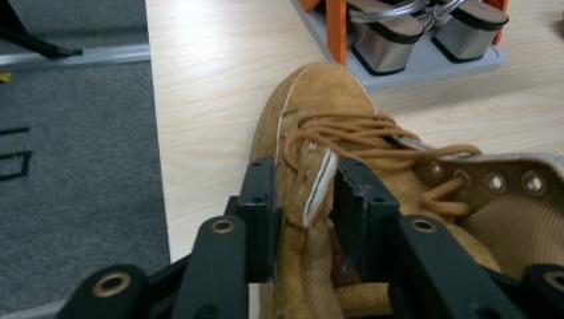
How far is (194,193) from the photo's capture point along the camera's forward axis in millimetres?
238

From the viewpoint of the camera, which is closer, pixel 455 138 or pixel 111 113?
pixel 455 138

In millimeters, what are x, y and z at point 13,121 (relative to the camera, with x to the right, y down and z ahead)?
(-906, -130, 969)

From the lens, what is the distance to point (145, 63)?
3.830 feet

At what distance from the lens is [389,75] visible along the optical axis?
33.0 centimetres

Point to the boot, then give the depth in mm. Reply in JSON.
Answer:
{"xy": [318, 105], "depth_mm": 195}

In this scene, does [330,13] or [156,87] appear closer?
[156,87]

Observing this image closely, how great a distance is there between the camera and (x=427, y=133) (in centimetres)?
30.4

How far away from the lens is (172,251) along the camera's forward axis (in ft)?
0.702

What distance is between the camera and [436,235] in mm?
66

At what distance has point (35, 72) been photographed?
3.555ft

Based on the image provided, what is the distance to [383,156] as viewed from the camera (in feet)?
0.537

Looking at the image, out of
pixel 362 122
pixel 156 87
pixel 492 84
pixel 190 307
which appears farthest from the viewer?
pixel 492 84

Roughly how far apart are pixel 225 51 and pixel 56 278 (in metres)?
0.789

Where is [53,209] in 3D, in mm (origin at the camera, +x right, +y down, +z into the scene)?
(-663, 143, 832)

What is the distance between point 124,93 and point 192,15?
2.829 feet

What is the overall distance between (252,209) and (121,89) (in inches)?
47.31

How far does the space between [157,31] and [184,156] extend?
0.589ft
